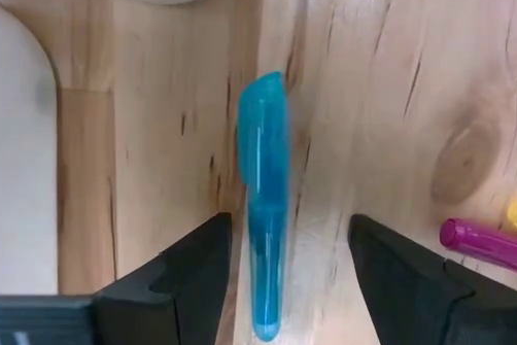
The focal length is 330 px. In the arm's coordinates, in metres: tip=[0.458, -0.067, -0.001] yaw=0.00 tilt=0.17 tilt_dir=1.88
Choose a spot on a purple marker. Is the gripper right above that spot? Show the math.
Purple marker: at (508, 253)
Where the gripper would land: (299, 232)
Gap right in the image ≈ 0.053 m
Gap up in the image ≈ 0.003 m
Image right, in the arm's axes = (cos(yaw), sin(yaw)) = (cos(0.00), sin(0.00)) = (1.000, 0.000)
Image up, in the arm's axes = (-sin(yaw), cos(yaw)) = (0.000, 1.000)
Move = gap right · image right + gap up · image up = 0.053 · (1.000, 0.000) + 0.003 · (0.000, 1.000) = (0.053, 0.003) m
Target = tip + move = (0.458, -0.067) + (0.053, 0.003) = (0.511, -0.064) m
Distance to move = √(0.053² + 0.003²) = 0.053 m
Lined up (within 0.02 m)? 0.053 ≥ 0.02, so no
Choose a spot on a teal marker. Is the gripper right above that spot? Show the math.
Teal marker: at (263, 207)
Where the gripper would land: (299, 232)
Gap right in the image ≈ -0.010 m
Gap up in the image ≈ 0.015 m
Image right, in the arm's axes = (cos(yaw), sin(yaw)) = (cos(0.00), sin(0.00)) = (1.000, 0.000)
Image up, in the arm's axes = (-sin(yaw), cos(yaw)) = (0.000, 1.000)
Move = gap right · image right + gap up · image up = -0.010 · (1.000, 0.000) + 0.015 · (0.000, 1.000) = (-0.010, 0.015) m
Target = tip + move = (0.458, -0.067) + (-0.010, 0.015) = (0.448, -0.052) m
Distance to move = √((-0.010)² + 0.015²) = 0.018 m
Lined up (within 0.02 m)? 0.018 < 0.02, so yes
